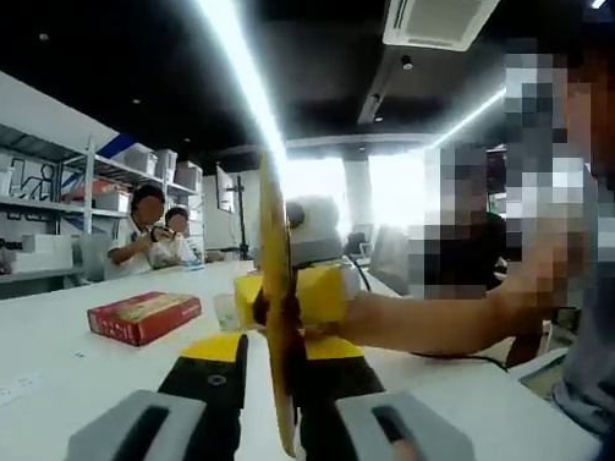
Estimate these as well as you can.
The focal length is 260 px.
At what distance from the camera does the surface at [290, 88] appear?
About 2977 millimetres.
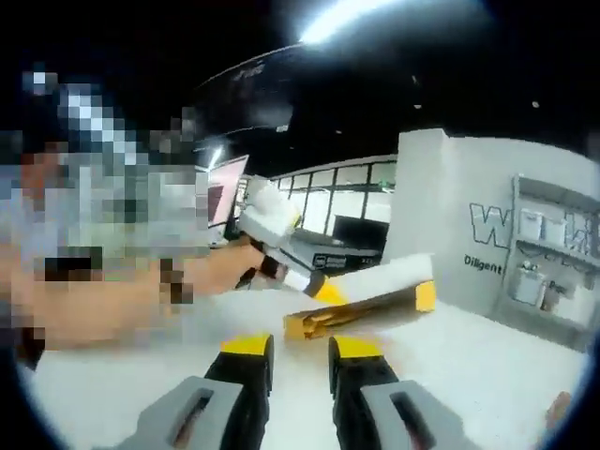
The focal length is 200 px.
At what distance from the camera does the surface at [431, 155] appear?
About 1911 millimetres.
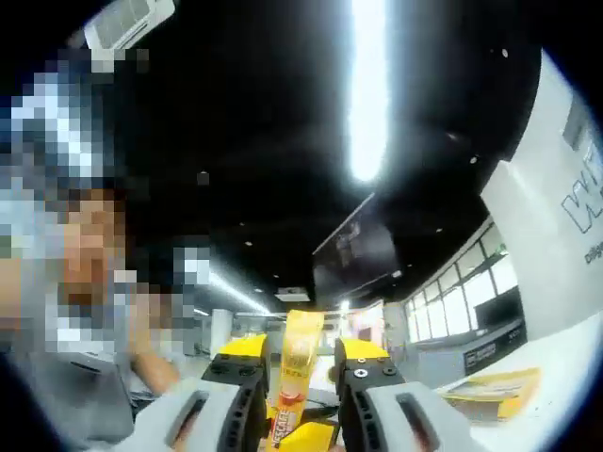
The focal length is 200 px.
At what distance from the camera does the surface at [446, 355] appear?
About 1532 millimetres.
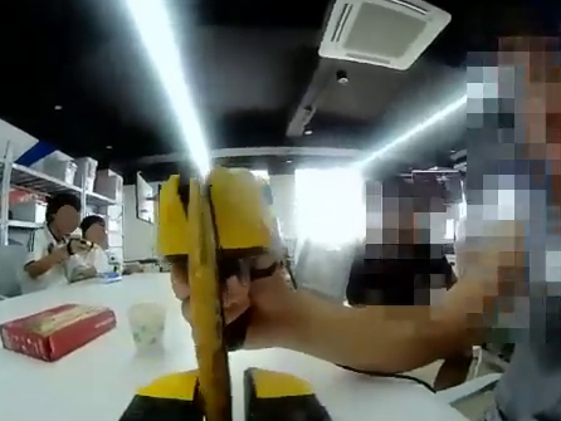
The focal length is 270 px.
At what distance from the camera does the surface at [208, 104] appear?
About 3253 millimetres.
